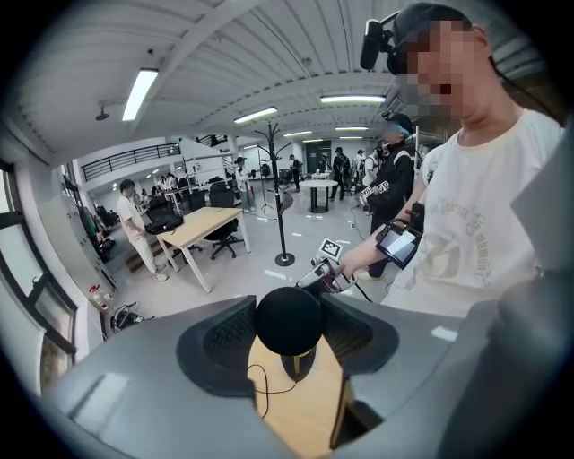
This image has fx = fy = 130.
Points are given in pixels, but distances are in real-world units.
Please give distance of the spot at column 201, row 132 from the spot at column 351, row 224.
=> 5.02 meters
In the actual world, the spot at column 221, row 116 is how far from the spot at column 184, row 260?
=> 3.57 meters
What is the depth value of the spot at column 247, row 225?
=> 3.15 meters
